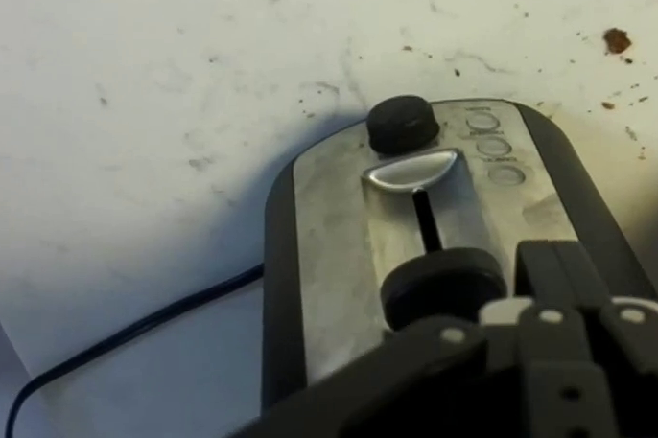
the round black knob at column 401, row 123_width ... 1 in
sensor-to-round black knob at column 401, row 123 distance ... 11 in
